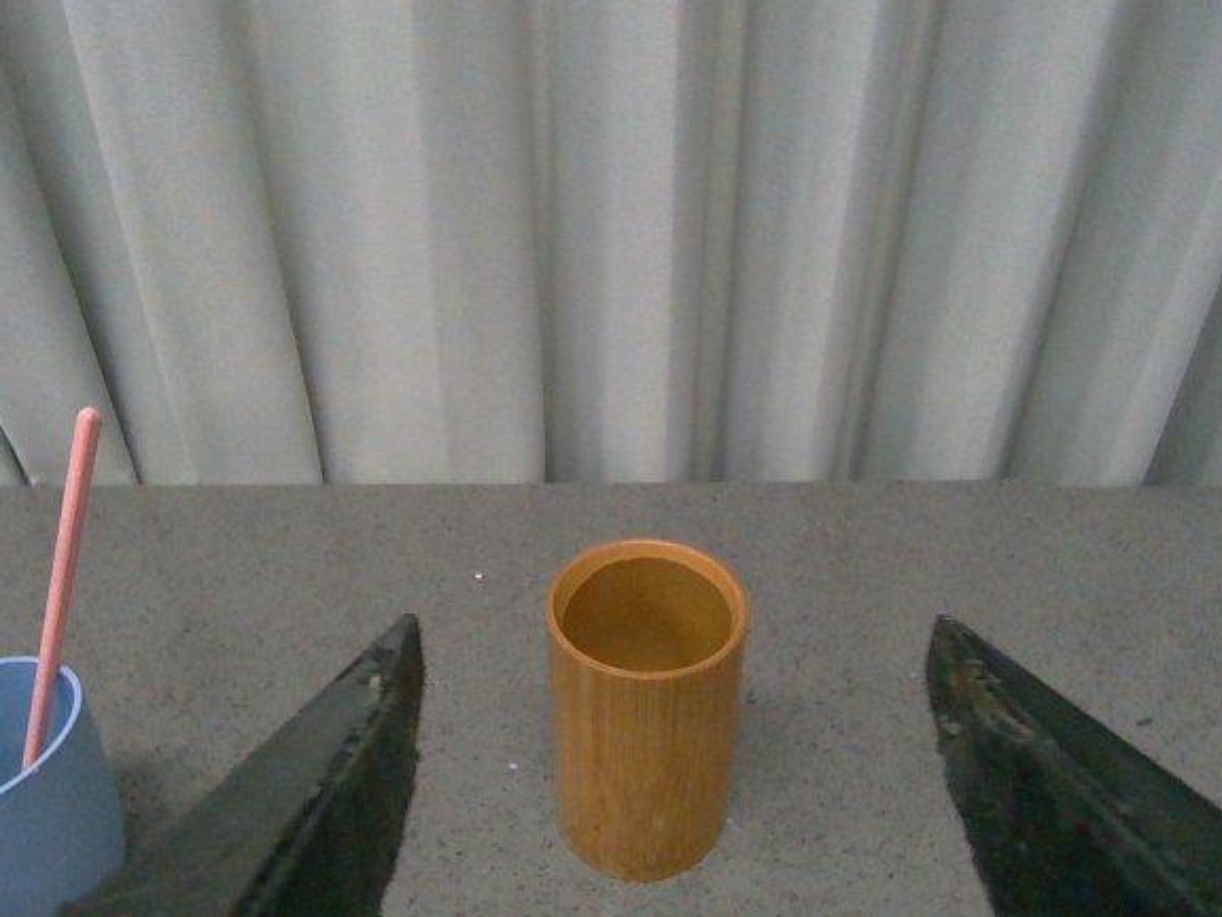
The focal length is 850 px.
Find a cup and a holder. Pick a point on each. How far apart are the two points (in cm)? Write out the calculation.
Cup: pixel (9, 799), depth ≈ 29.1 cm
Holder: pixel (646, 705), depth ≈ 30.9 cm
Offset in the image plane ≈ 22.4 cm
Depth offset = 30.9 − 29.1 = 1.8 cm
Straight-line distance = √(offset in the image plane² + depth offset²) = √(22.4² + 1.8²) = 22.5 cm
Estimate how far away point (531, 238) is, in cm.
56.6
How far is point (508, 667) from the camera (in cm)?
47.7
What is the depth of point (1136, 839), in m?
0.067
